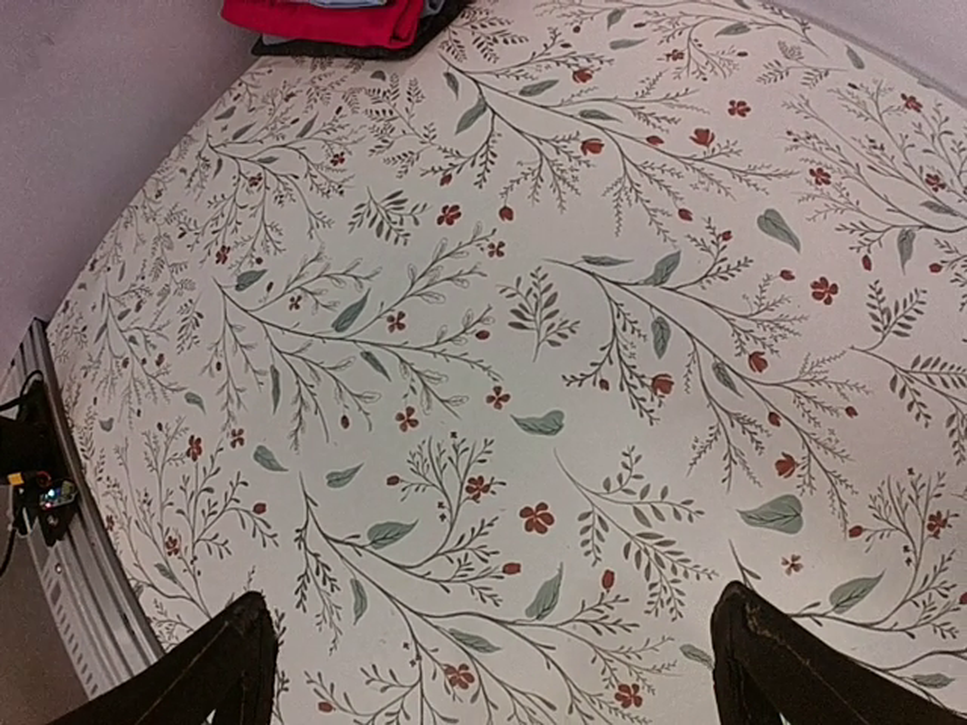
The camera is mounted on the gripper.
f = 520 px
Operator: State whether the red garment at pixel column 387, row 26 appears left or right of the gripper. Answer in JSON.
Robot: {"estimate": "left"}
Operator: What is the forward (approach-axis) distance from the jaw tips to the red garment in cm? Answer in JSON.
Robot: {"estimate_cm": 37.1}
